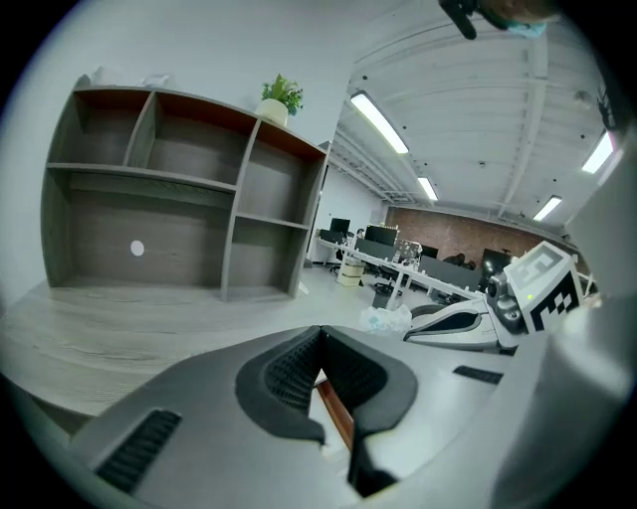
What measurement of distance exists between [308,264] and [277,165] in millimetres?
3233

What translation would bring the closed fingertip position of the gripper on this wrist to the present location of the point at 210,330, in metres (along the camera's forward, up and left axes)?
(0.171, -0.120, 0.259)

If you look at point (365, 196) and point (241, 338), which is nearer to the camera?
point (241, 338)

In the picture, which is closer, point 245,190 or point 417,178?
point 245,190

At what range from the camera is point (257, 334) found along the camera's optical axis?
32.2 cm

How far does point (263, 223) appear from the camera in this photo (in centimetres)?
52.7

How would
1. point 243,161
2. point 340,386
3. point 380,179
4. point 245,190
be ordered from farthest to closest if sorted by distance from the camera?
1. point 380,179
2. point 245,190
3. point 243,161
4. point 340,386

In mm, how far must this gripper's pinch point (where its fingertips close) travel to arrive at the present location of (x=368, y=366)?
55

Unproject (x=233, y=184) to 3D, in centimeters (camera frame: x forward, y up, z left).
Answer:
(42.4, 23.1, 28.0)

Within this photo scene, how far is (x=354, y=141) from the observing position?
234.9 centimetres

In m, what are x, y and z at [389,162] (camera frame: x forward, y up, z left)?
(2.840, 2.051, -1.539)

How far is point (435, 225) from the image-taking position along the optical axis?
4.088 metres

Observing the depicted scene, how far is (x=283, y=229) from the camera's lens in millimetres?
581

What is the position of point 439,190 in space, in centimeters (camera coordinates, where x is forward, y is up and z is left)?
(325.2, 175.8, -322.7)

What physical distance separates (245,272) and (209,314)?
222mm

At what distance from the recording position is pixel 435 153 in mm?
1998

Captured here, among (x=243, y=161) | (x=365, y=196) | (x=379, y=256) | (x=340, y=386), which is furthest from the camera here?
(x=365, y=196)

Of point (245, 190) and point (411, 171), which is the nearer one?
point (245, 190)

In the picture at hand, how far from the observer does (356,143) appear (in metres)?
2.384

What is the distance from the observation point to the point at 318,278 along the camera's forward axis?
3079mm

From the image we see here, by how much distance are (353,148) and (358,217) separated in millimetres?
2249

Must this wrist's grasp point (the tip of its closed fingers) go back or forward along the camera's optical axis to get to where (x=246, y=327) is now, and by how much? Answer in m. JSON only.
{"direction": "forward", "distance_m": 0.224}

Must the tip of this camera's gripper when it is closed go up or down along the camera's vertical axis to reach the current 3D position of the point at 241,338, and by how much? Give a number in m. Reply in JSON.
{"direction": "down", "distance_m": 0.136}

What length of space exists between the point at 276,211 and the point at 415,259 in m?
2.373

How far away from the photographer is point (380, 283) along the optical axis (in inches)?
136.87

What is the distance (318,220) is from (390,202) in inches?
122.70

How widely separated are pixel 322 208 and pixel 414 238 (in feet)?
10.893
